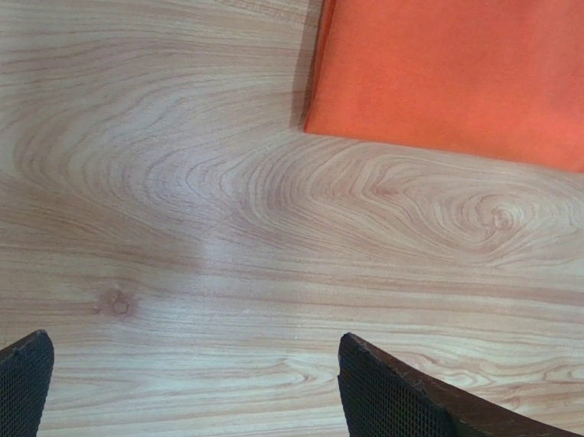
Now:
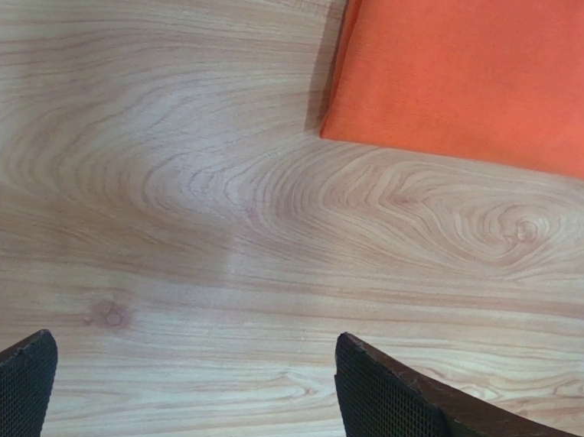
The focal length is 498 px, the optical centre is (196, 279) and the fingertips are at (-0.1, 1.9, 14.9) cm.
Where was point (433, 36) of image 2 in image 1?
[400, 37]
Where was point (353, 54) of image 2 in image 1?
[329, 55]
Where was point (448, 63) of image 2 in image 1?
[416, 61]
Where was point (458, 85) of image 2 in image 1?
[426, 82]
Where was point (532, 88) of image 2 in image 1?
[494, 83]
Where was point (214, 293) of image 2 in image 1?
[214, 282]
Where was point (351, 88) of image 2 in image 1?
[330, 86]
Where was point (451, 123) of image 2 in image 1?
[423, 116]
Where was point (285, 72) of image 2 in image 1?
[270, 75]
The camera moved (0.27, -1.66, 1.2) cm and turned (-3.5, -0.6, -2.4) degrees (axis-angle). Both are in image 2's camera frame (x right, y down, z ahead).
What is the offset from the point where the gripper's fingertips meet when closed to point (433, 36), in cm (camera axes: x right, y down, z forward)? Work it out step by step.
Same point in image 1: (400, 37)
Lens distortion: small
Corrected for the turn = (400, 37) rotated by (3.5, 0.6, 2.4) degrees = (424, 6)
Disparity in y = 6 - 36 = -30 px
Pixels from centre = 6 - 279 = -273 px
Depth = (focal length · move down - pixels from centre · move ahead) / disparity = (498 · (-1.66) - (-273) · 1.2) / (-30) = (-826.68 - (-327.6)) / (-30) = -499.08 / (-30) = 16.6 cm
Right of the camera = (x - centre x) · depth / focal length = (433 - 196) · 16.6 / 498 = 7.9 cm
Down from the camera = (y - centre y) · depth / focal length = (36 - 279) · 16.6 / 498 = -8.1 cm
From the fingertips = (right, down, depth) - fingertips = (7.9, -8.1, 16.6) - (-0.1, 1.9, 14.9) = (8.0, -10.0, 1.7) cm
Between the fingers? no
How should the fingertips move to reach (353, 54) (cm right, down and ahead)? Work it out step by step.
Same point in image 1: (329, 55)
Lens distortion: small
Corrected for the turn = (329, 55) rotated by (3.5, 0.6, 2.4) degrees = (349, 23)
Disparity in y = 23 - 54 = -31 px
Pixels from centre = 23 - 279 = -256 px
Depth = (focal length · move down - pixels from centre · move ahead) / disparity = (498 · (-1.66) - (-256) · 1.2) / (-31) = (-826.68 - (-307.2)) / (-31) = -519.48 / (-31) = 16.8 cm
Right of the camera = (x - centre x) · depth / focal length = (353 - 196) · 16.8 / 498 = 5.3 cm
Down from the camera = (y - centre y) · depth / focal length = (54 - 279) · 16.8 / 498 = -7.6 cm
From the fingertips = (right, down, depth) - fingertips = (5.3, -7.6, 16.8) - (-0.1, 1.9, 14.9) = (5.4, -9.5, 1.9) cm
Between the fingers? no
